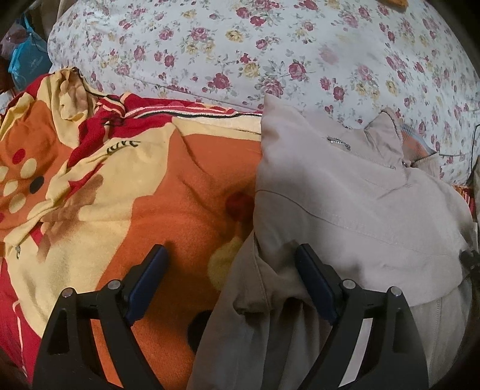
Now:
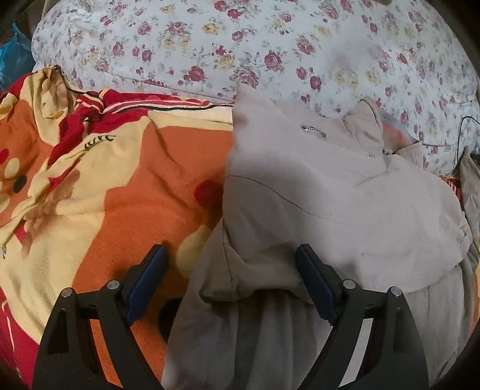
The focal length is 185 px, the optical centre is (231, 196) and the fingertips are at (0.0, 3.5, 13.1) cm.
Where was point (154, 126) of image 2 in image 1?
[180, 133]
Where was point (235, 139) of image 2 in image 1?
[265, 150]
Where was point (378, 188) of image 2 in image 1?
[398, 201]
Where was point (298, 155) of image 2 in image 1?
[324, 167]
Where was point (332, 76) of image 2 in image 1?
[354, 87]
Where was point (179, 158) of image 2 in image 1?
[208, 167]
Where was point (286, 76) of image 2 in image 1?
[310, 86]
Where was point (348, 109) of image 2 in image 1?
[369, 120]
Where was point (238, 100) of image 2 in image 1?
[267, 111]
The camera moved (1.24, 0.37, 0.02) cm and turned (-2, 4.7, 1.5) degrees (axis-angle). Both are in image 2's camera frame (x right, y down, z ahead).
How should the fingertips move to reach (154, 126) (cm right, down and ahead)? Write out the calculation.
Match in image 1: (180, 133)
Lens distortion: too large to triangulate
Depth ≈ 20.1 cm
Right of the camera ≈ -9.4 cm
Down from the camera ≈ -8.6 cm
From the fingertips = (right, down, depth) − fingertips = (-9.4, -8.6, 20.1) − (0.0, 3.5, 13.1) = (-9.4, -12.1, 7.0) cm
Between the fingers? no
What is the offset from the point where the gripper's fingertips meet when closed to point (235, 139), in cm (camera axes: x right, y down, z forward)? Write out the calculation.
Match in image 1: (265, 150)
Lens distortion: too large to triangulate
Depth ≈ 14.1 cm
Right of the camera ≈ 0.4 cm
Down from the camera ≈ -4.5 cm
From the fingertips = (right, down, depth) − fingertips = (0.4, -4.5, 14.1) − (0.0, 3.5, 13.1) = (0.4, -8.0, 1.0) cm
Between the fingers? no
